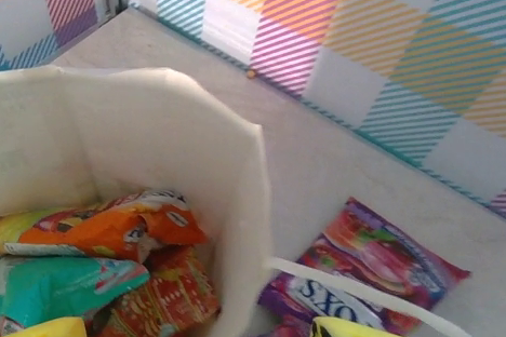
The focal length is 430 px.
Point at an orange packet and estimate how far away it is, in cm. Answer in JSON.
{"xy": [100, 227], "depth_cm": 24.7}
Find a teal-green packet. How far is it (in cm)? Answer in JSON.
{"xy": [56, 286], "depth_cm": 23.6}
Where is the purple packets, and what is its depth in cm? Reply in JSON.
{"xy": [370, 265], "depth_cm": 41.5}
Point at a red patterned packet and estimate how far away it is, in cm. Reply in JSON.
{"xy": [159, 313], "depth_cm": 25.4}
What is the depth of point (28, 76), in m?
0.22
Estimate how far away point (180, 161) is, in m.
0.26
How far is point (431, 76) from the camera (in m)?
0.45
